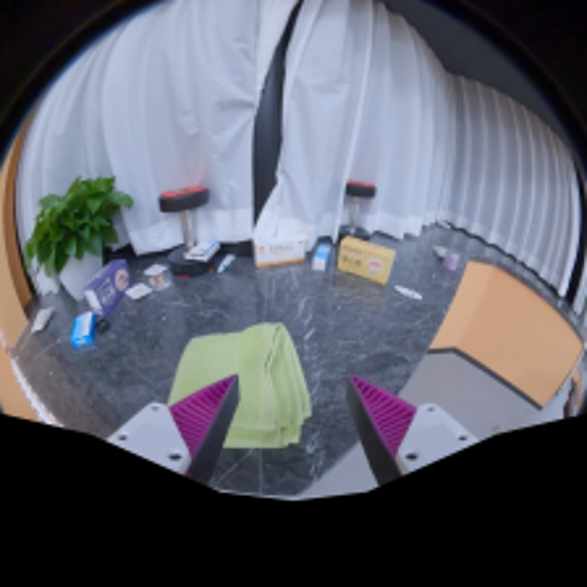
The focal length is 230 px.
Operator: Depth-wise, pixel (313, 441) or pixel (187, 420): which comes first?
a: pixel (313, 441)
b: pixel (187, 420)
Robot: b
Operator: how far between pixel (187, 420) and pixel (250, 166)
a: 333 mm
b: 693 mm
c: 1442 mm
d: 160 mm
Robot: b
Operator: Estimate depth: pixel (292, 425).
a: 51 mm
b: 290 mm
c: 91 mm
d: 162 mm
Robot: b
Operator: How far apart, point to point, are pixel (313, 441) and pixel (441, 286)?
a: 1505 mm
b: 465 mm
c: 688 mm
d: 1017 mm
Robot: c
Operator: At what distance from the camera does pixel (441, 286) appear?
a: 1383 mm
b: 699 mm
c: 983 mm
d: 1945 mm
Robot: b
